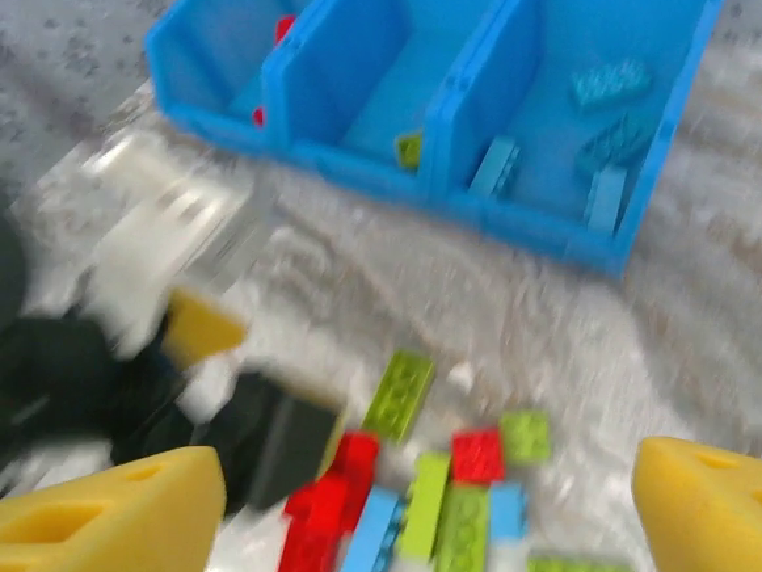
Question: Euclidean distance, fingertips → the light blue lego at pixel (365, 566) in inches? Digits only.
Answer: 10.7

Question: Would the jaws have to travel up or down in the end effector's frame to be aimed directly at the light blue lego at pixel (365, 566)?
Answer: down

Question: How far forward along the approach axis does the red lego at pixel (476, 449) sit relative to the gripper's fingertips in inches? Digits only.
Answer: 7.1

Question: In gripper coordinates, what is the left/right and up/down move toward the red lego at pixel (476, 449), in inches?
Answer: right 1.4 and down 6.8

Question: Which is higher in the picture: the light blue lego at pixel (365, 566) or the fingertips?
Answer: the fingertips

